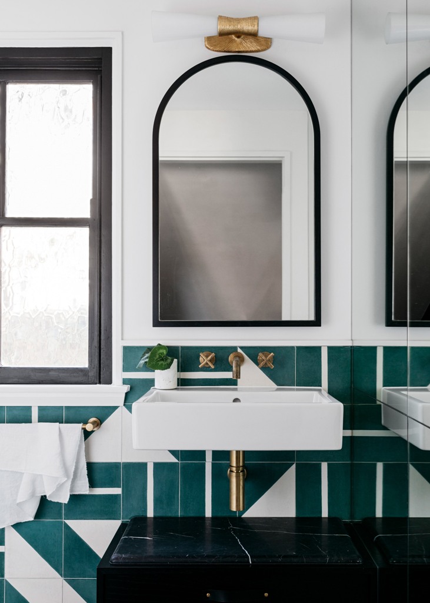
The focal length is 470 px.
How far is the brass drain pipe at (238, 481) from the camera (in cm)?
156.5
